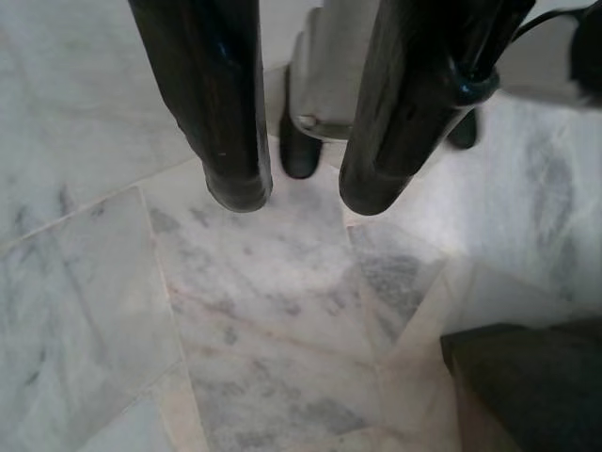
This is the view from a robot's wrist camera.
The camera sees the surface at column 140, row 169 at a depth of 600 mm.
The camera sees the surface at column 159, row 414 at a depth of 619 mm.
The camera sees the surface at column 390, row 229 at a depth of 638 mm.
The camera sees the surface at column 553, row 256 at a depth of 667 mm.
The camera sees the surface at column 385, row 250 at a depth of 639 mm.
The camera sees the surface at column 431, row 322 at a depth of 652 mm.
